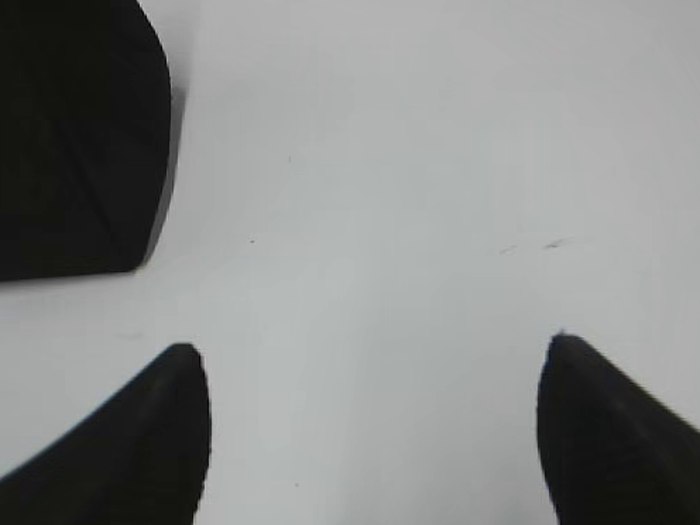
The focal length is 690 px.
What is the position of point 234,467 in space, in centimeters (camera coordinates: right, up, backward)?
(-5.1, -9.1, -31.1)

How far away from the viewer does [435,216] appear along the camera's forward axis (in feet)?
1.23

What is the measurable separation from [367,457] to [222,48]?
0.29 meters

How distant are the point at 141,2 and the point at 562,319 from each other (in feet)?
1.21

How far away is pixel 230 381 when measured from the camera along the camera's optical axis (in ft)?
1.10

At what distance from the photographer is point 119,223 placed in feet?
1.16

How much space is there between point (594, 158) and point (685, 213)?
5.7 centimetres

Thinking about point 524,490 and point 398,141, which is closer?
point 524,490

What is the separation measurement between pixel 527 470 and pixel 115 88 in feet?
0.84

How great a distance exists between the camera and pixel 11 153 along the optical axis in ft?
1.05

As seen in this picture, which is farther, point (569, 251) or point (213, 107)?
point (213, 107)

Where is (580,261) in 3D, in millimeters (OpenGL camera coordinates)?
(118, 0, -349)

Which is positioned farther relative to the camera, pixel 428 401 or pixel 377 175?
pixel 377 175

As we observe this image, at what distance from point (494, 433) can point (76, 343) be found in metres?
0.21

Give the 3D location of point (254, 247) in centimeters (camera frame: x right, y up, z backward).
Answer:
(-5.1, 0.8, -37.5)

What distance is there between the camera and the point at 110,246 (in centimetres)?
36.1

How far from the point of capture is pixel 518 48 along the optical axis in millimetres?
439

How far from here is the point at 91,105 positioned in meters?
0.32

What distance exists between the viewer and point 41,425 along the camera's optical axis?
0.33 m

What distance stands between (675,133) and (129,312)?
1.034 ft

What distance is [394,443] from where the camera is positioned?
308mm
